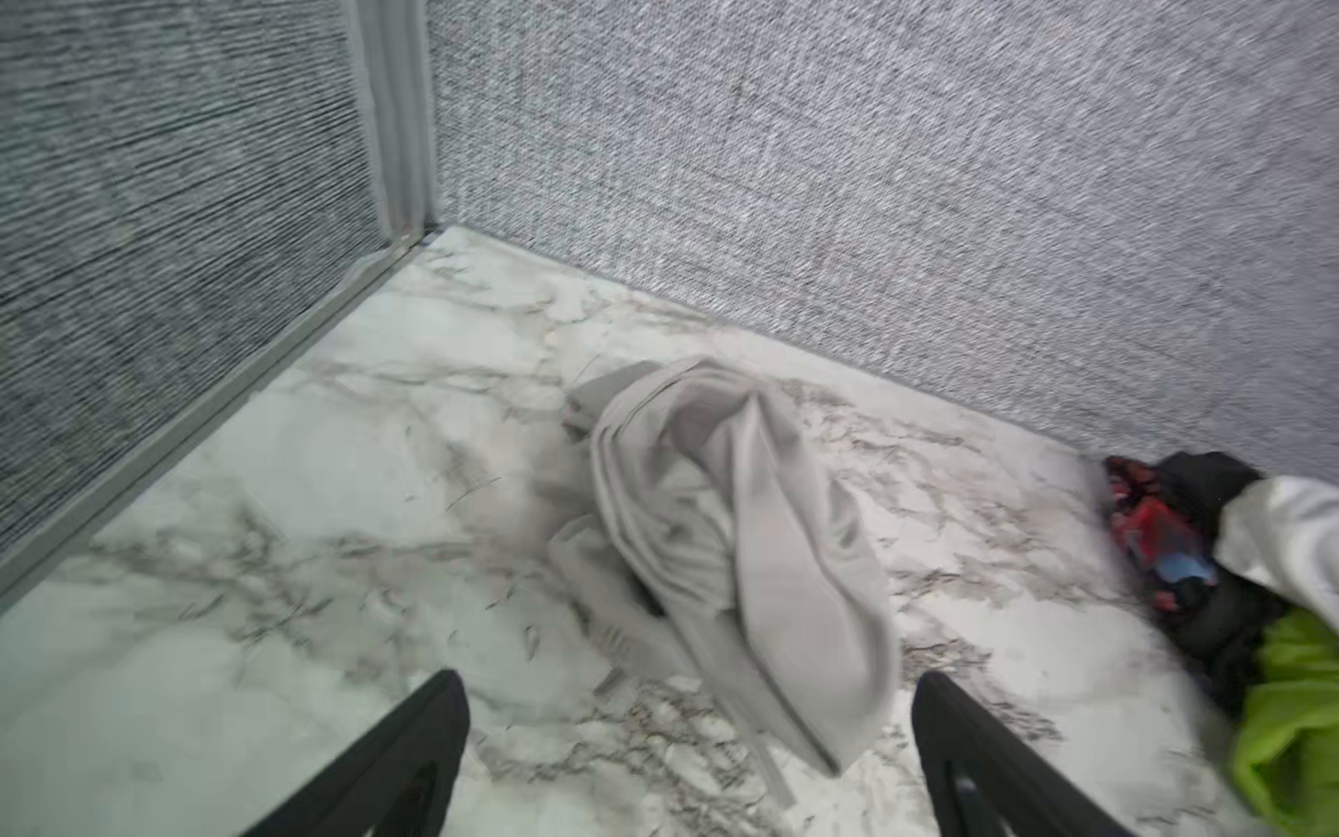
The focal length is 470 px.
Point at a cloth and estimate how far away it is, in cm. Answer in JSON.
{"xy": [727, 521], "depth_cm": 21.7}
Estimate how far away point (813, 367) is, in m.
0.491
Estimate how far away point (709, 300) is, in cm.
52.9
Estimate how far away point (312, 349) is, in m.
0.322
